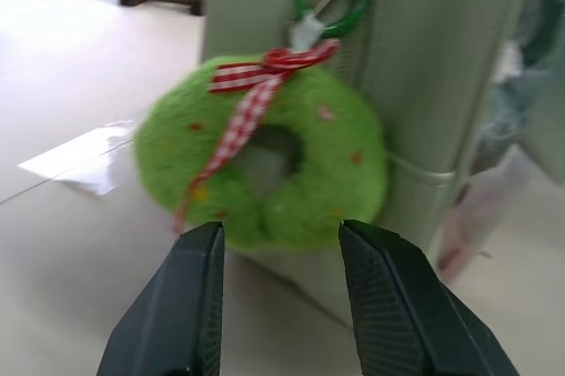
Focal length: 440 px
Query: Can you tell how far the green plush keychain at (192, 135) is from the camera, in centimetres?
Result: About 13 cm.
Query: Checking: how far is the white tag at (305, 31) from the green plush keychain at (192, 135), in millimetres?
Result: Around 43 mm.
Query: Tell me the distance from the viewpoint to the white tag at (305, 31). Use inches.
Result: I'd say 5 in.
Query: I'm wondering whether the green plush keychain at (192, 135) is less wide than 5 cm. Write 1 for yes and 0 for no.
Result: 0
